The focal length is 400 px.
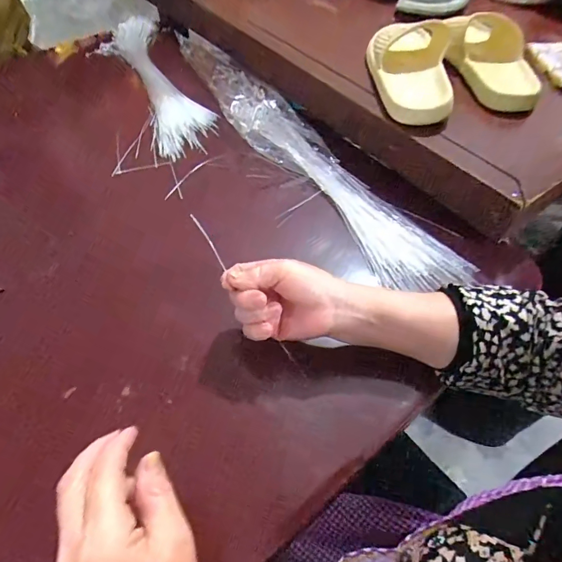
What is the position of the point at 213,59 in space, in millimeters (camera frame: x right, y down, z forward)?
(-126, -416, 742)

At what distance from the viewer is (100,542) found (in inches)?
8.04

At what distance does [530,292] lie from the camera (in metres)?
0.376

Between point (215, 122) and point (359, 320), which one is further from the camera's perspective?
point (215, 122)

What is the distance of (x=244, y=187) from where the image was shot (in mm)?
569

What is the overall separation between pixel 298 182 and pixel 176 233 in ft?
0.680

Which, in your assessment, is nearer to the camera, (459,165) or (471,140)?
(459,165)

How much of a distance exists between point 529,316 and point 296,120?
446mm

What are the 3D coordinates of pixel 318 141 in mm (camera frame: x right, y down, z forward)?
(58, -216, 616)

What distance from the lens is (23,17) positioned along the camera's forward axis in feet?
3.082

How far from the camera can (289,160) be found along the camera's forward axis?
0.577 m

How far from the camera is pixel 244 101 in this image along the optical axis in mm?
656

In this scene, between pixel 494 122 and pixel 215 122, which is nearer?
pixel 494 122

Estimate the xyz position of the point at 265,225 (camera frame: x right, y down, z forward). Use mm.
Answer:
(-23, -85, 601)

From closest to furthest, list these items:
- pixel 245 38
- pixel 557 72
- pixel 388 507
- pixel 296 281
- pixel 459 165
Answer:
1. pixel 296 281
2. pixel 459 165
3. pixel 388 507
4. pixel 557 72
5. pixel 245 38

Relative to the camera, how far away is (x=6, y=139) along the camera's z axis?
29.50 inches

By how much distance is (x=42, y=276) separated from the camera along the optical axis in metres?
0.605

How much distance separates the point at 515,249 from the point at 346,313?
0.247m

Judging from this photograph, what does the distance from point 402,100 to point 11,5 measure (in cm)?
92.4

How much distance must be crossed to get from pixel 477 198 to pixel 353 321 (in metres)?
0.252

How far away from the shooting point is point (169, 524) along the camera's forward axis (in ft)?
0.758

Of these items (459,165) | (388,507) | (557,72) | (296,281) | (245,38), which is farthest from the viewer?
(245,38)

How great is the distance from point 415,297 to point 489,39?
52.4 cm
